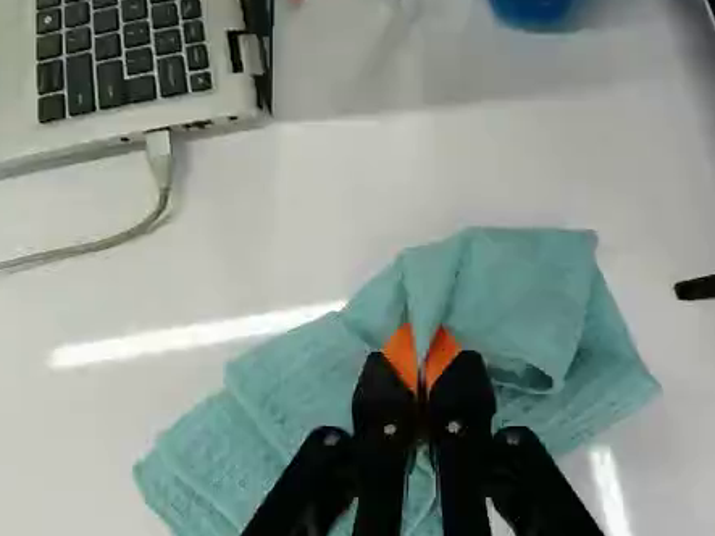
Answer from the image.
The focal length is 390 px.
Tell me how far into the scene the point at (x=241, y=378) sits, measured from the camera.
Answer: ~0.202 meters
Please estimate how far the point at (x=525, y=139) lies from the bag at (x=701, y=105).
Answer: not in view
